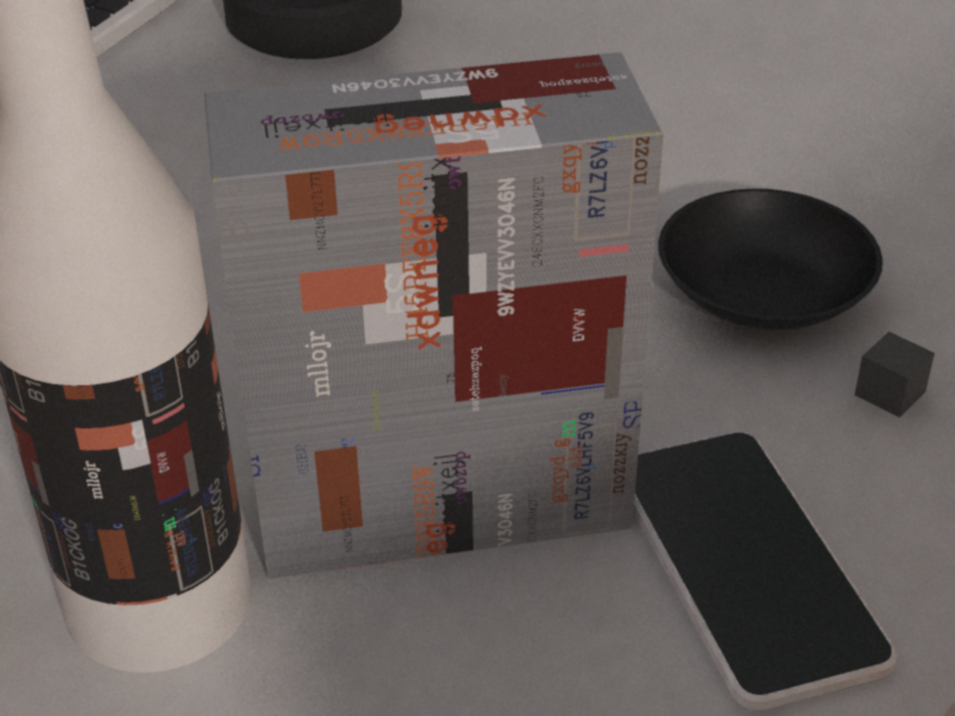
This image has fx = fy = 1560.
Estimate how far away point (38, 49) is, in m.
0.461
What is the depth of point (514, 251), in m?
0.561
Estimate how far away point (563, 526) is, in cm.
65.9
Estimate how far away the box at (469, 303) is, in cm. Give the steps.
Real size: about 15.5 cm
Endpoints: (234, 336), (650, 278)
Size in the image = sqrt((650 - 234)^2 + (336 - 278)^2) = 420 px
Distance from the camera = focal length * real size / size in the image = 1560 * 15.5 / 420 = 57.6 cm
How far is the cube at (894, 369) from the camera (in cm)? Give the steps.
Real size: about 3.4 cm
Endpoints: (877, 406), (909, 341)
Size in the image = sqrt((909 - 877)^2 + (406 - 341)^2) = 72 px
Distance from the camera = focal length * real size / size in the image = 1560 * 3.4 / 72 = 73.7 cm
